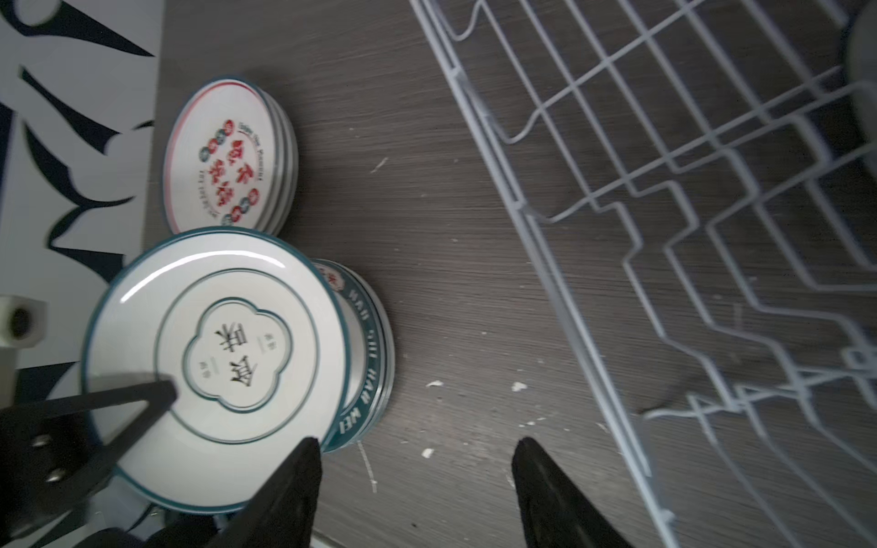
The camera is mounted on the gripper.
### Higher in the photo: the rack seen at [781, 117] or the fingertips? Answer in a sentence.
In the photo, the rack seen at [781, 117] appears higher than the fingertips.

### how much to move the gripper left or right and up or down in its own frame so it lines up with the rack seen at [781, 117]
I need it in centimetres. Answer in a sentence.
The in-plane displacement from the gripper axis to the rack seen at [781, 117] amounts to 23.0 cm right and 8.5 cm up.

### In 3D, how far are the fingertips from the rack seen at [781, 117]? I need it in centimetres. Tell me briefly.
About 29.3 cm.

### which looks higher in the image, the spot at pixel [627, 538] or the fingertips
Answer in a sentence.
The fingertips are higher in the image.

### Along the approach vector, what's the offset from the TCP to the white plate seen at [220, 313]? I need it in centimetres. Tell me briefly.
12.9 cm from the fingertips.

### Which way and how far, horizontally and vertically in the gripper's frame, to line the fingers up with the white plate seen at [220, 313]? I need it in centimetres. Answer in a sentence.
It's 15.1 cm left and 3.6 cm down in the gripper's frame.

